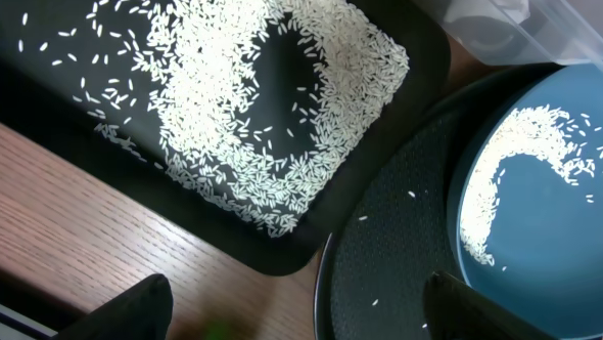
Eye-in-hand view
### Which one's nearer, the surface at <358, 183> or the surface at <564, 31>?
The surface at <564, 31>.

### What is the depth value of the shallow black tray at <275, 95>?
Roughly 23.4 cm.

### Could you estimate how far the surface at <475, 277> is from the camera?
Roughly 26.2 cm.

